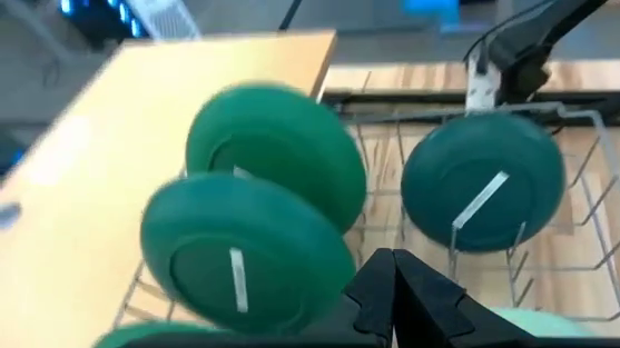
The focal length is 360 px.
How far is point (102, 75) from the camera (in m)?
1.078
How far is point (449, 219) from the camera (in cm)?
44.2
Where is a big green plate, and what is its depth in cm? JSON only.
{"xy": [265, 133], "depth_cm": 41.9}
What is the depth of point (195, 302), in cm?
41.9
